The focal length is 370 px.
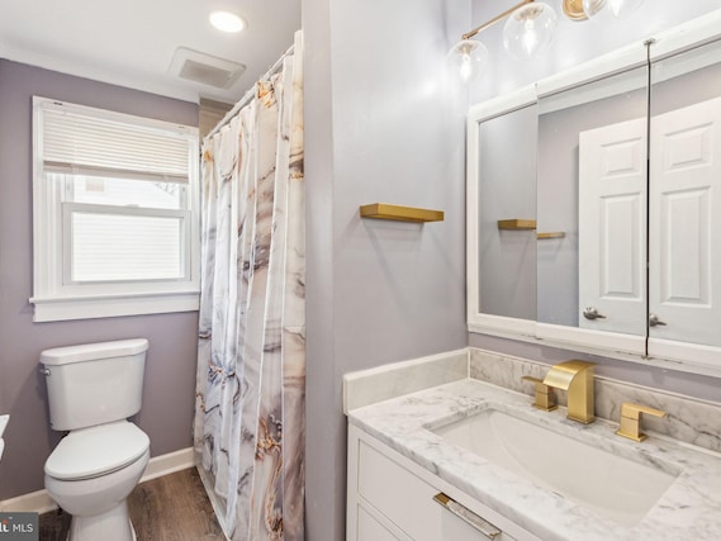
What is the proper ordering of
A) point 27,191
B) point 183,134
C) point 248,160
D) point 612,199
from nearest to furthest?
point 612,199 → point 248,160 → point 27,191 → point 183,134

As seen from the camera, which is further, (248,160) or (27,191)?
(27,191)

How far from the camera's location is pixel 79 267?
208 cm

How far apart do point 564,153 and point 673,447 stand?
0.85 metres

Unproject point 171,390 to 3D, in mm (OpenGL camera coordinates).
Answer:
(-1201, -766, -2325)

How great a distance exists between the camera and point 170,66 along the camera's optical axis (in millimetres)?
2034

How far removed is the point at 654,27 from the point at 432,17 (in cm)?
67

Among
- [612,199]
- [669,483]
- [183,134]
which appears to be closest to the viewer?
[669,483]

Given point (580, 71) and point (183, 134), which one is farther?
point (183, 134)

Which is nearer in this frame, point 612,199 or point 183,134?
point 612,199

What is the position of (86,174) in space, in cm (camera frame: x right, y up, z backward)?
(-156, 55, -208)

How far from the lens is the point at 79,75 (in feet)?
6.73

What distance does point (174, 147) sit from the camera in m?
2.34

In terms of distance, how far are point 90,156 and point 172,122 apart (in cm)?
51

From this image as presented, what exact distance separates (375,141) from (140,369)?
185 cm

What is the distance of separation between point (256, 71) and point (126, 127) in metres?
0.87

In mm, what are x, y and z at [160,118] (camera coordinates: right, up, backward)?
(-1251, 950, -2284)

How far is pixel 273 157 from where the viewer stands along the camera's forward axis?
4.80 feet

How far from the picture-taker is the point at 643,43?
38.7 inches

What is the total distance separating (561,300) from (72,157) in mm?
2531

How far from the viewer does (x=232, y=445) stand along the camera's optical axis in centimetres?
170

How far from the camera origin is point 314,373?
1.17 meters

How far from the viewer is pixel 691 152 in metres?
0.92
